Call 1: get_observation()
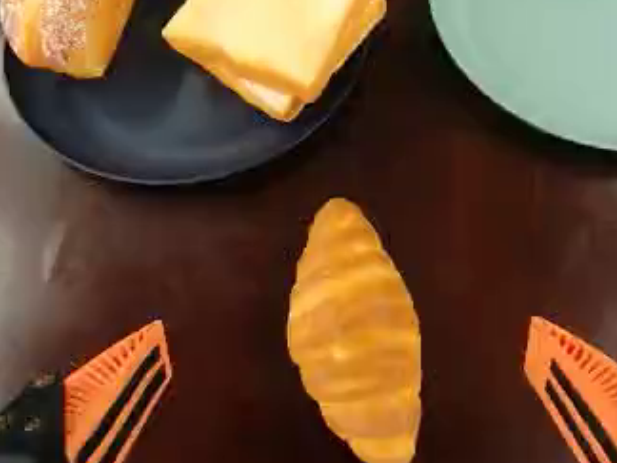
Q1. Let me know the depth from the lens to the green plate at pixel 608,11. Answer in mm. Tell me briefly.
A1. 310 mm, roughly.

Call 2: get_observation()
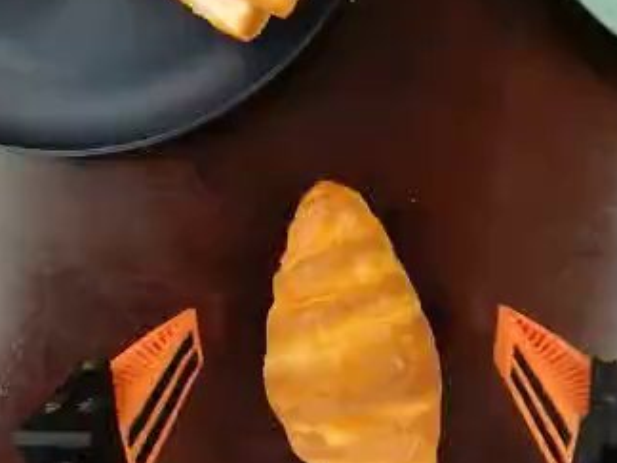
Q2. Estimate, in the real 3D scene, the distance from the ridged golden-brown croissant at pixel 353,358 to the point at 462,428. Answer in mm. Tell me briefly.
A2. About 79 mm.

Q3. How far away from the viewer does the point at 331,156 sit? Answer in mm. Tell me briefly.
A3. 198 mm or so.

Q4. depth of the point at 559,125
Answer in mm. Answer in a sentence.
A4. I'd say 187 mm.

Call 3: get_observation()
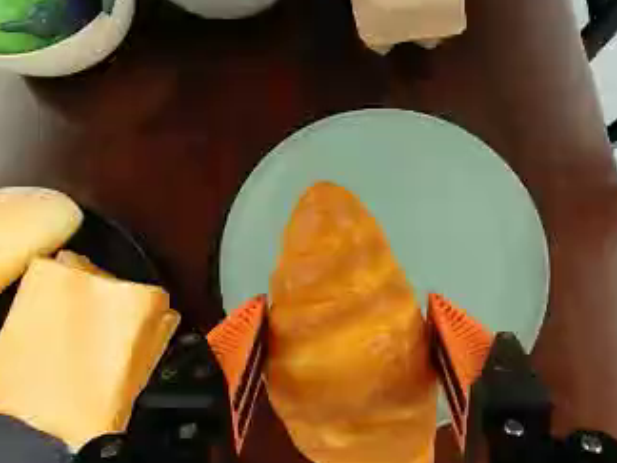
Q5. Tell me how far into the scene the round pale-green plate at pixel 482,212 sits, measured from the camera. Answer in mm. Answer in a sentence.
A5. That's 363 mm.

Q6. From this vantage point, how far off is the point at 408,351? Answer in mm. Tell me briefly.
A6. Around 157 mm.

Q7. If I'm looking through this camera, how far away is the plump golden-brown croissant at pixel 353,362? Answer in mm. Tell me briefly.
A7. About 154 mm.

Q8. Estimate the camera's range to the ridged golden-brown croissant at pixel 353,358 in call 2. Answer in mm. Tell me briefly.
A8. Roughly 157 mm.

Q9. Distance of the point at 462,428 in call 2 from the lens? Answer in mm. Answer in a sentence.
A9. I'd say 198 mm.

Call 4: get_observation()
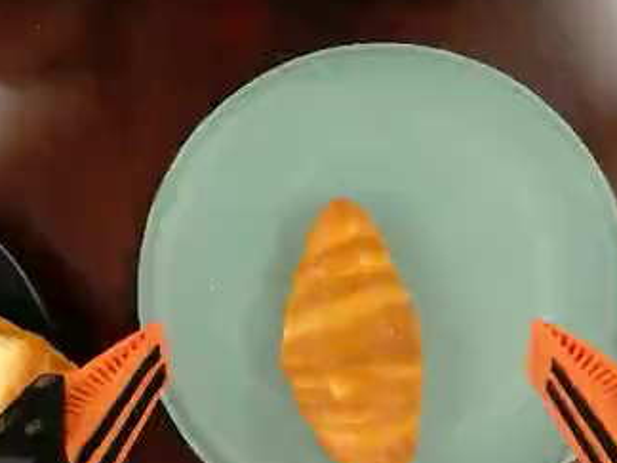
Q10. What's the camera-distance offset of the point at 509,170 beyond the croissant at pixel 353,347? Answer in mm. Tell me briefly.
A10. by 39 mm

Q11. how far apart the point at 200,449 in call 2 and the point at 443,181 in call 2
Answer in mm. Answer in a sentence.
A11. It's about 160 mm.

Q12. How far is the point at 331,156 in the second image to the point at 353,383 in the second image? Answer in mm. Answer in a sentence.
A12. The distance is about 94 mm.

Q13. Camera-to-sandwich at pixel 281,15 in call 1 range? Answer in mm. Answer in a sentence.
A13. The sandwich at pixel 281,15 in call 1 sits about 281 mm away.

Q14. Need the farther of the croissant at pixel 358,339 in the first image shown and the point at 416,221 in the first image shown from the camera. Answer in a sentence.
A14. The point at 416,221 in the first image shown, it's more distant.

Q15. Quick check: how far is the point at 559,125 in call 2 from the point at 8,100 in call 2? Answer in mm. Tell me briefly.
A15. Best guess: 236 mm.

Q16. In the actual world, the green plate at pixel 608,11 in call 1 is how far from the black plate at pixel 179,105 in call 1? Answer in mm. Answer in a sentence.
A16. I get 315 mm.

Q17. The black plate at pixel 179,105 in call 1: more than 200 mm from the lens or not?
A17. Yes.

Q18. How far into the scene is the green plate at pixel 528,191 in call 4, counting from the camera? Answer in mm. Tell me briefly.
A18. 239 mm, roughly.

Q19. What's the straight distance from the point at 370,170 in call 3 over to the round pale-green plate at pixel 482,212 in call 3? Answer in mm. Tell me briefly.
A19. Straight line: 99 mm.

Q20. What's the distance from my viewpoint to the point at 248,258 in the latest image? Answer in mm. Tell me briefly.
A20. Looks like 252 mm.

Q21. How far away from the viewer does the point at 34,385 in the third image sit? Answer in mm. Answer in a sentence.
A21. It's roughly 326 mm from the lens.

